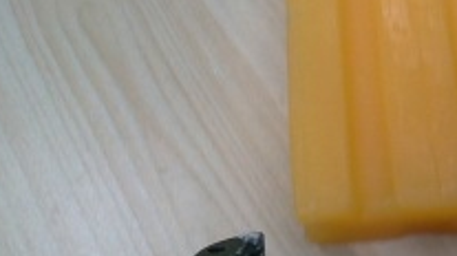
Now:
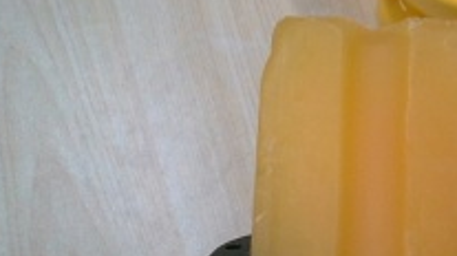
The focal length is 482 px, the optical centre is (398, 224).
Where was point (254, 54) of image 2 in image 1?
out of view
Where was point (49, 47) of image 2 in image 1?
out of view
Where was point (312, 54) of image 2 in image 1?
out of view
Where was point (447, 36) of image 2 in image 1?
out of view
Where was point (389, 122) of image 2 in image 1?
out of view
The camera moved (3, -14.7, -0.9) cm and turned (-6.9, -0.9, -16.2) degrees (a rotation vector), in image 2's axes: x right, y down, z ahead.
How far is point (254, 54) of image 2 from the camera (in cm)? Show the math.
In image 1: out of view, so can't triangulate
Depth by eye ≈ 18.2 cm
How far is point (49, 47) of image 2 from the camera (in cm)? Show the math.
In image 1: out of view, so can't triangulate
Depth by eye ≈ 17.5 cm
